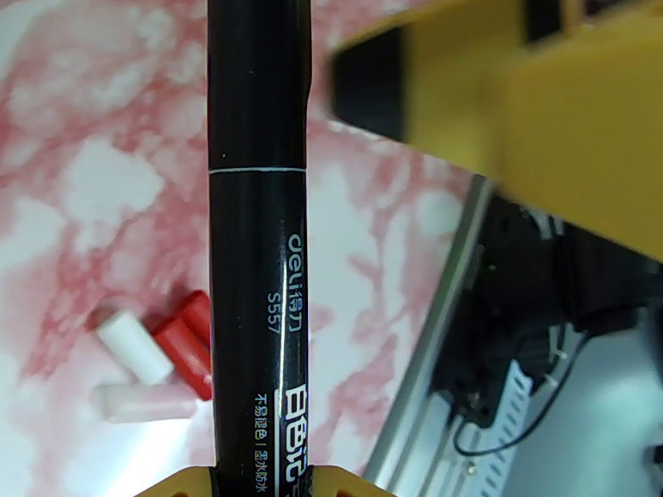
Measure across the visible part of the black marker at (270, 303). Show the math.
Real size ≈ 1.3 cm
Endpoints: (212, 303), (305, 303)
Apparent size = 305 - 212 = 93 px
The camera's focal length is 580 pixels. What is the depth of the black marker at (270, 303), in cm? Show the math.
Depth = focal length · real size / apparent size = 580 · 1.3 / 93 = 8.1 cm
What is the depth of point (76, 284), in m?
0.229
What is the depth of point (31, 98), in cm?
23.8
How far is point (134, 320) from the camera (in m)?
0.228
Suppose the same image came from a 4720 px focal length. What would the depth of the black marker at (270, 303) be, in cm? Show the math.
Depth = focal length · real size / apparent size = 4720 · 1.3 / 93 = 66.0 cm
